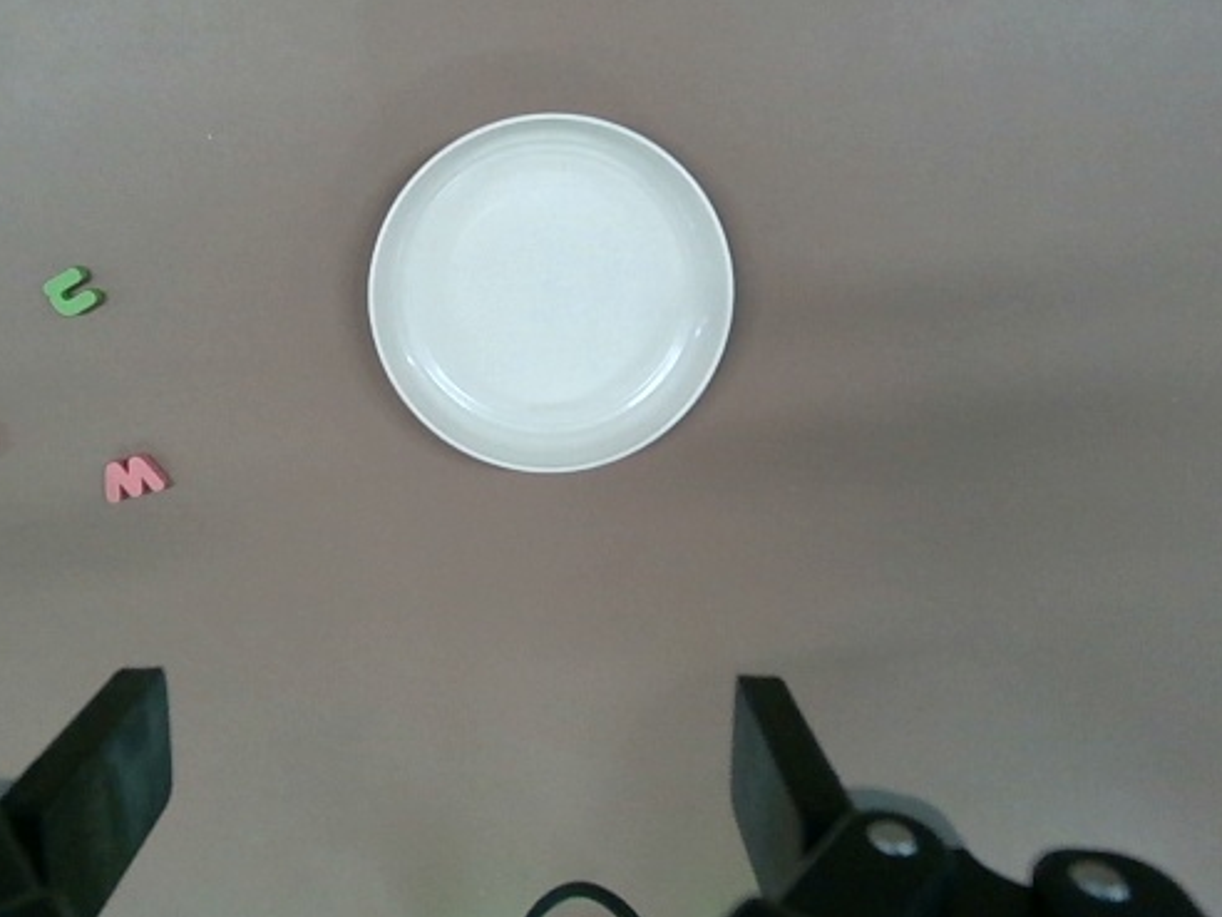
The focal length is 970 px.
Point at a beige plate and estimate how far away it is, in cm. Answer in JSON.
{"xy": [555, 296], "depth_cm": 53.9}
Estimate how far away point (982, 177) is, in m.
0.531
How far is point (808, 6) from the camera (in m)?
0.511
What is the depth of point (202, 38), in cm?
51.4
